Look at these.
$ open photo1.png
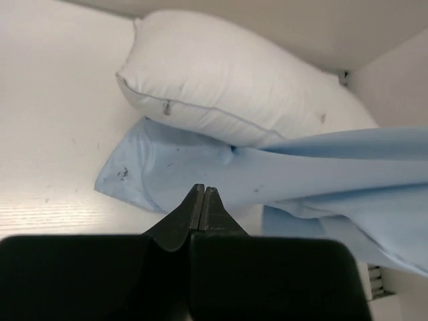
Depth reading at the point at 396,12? 64.0 cm
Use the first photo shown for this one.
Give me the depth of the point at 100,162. 50.9 cm
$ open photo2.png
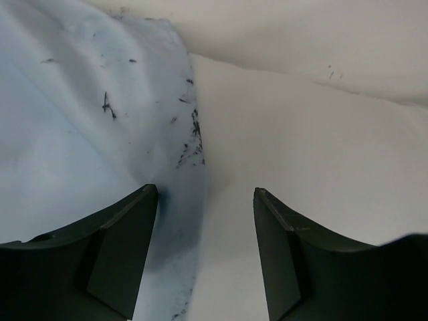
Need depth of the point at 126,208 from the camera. 10.6 cm
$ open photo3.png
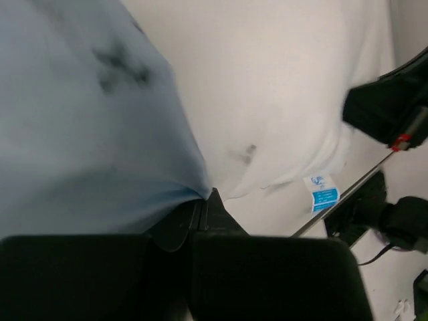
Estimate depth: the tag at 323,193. 48.8 cm
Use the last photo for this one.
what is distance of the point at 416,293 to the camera 78.8 cm
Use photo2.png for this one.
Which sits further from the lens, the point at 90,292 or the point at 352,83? the point at 352,83
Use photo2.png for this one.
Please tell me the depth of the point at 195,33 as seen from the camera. 31.2 cm
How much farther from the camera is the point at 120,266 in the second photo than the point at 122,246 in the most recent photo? 6.1 cm
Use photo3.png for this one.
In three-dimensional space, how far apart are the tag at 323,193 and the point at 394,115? 25.5 cm
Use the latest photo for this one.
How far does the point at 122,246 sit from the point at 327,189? 51.2 cm
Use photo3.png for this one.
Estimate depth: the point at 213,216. 9.8 cm
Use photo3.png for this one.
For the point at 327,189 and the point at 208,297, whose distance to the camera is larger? the point at 327,189
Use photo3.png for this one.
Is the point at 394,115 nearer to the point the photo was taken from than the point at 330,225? yes
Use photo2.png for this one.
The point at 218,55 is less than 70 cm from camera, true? yes
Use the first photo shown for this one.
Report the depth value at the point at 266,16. 64.5 cm
